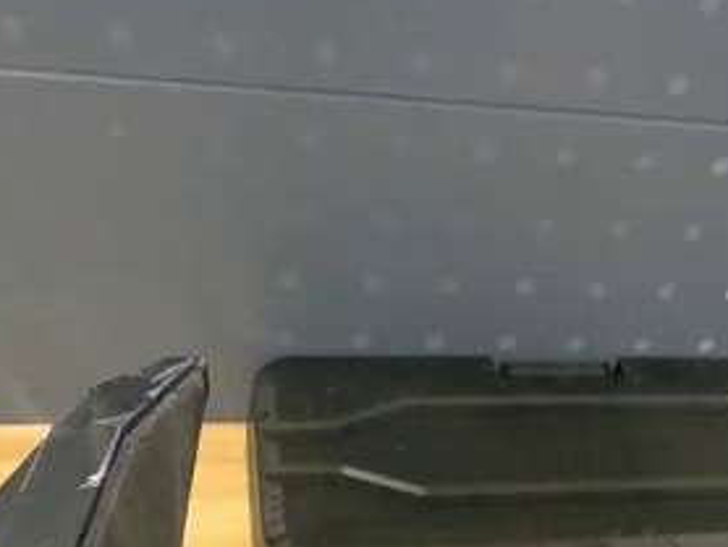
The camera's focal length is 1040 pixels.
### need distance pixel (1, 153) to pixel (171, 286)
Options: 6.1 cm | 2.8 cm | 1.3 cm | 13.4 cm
6.1 cm

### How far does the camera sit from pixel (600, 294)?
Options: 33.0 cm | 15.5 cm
33.0 cm

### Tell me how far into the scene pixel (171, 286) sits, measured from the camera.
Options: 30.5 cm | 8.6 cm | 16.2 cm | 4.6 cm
30.5 cm

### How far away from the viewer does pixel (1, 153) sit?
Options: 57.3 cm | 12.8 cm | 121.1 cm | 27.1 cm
27.1 cm

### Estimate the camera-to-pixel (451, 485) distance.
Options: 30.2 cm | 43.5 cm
30.2 cm

